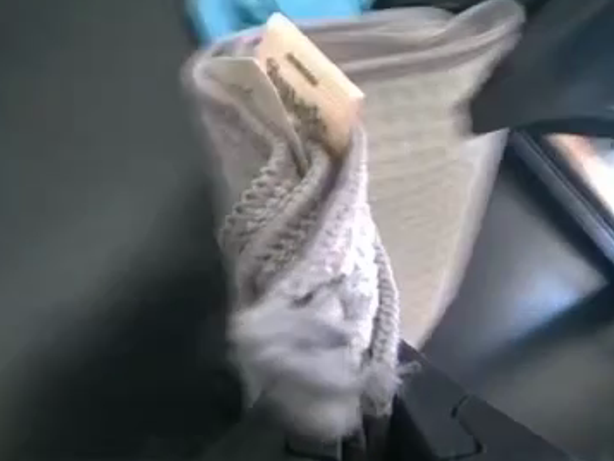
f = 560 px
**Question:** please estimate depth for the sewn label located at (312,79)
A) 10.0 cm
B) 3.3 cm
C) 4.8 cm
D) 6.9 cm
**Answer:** A) 10.0 cm

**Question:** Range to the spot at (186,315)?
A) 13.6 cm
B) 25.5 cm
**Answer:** B) 25.5 cm

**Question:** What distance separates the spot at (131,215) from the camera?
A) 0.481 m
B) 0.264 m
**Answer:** B) 0.264 m

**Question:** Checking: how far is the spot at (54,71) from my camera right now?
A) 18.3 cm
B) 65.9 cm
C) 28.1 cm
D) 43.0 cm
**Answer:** C) 28.1 cm

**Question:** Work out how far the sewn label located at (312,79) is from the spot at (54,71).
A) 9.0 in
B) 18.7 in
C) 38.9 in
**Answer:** A) 9.0 in

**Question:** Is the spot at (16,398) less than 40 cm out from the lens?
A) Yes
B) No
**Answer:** A) Yes

